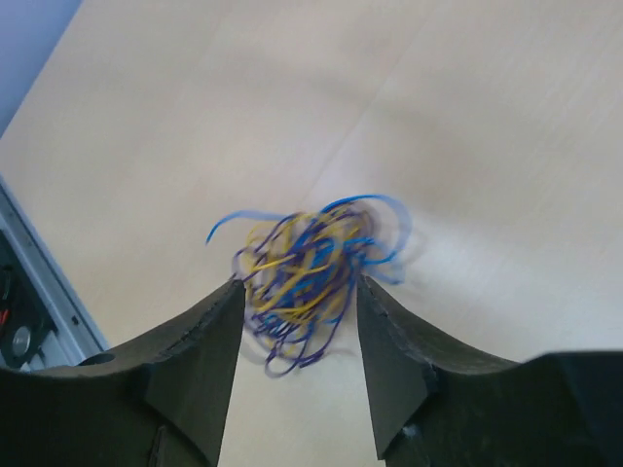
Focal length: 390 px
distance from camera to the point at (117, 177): 40.5 centimeters
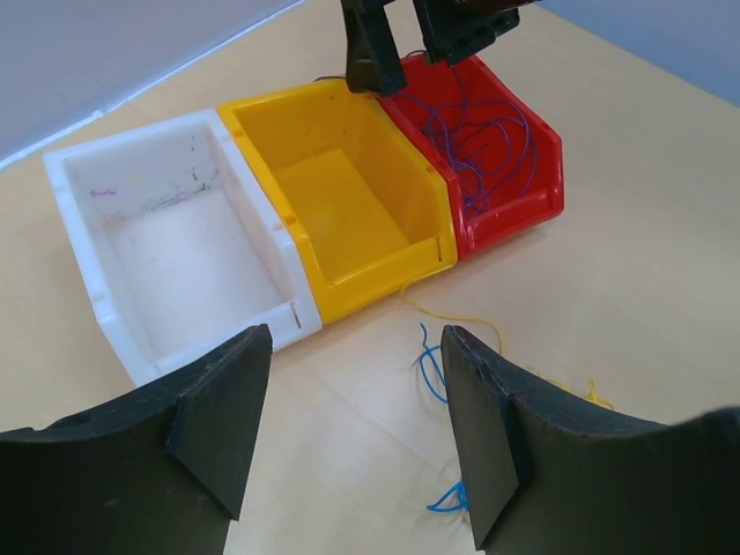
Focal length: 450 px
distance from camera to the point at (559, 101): 52.4 centimeters
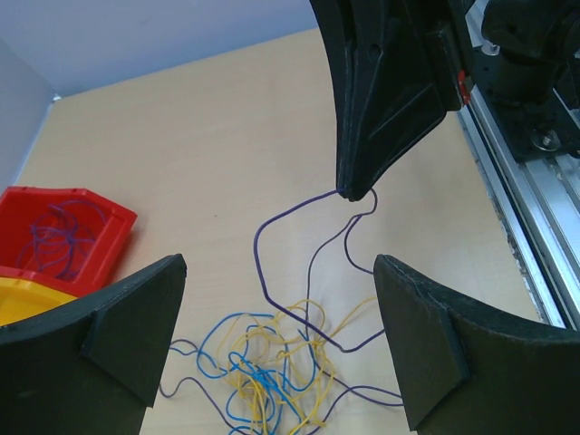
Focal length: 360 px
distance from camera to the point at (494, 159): 40.6 centimeters
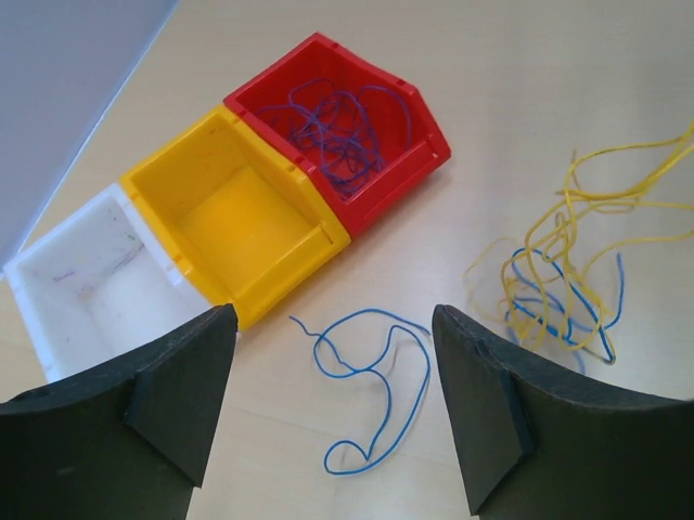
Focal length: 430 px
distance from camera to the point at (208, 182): 43.6 centimeters
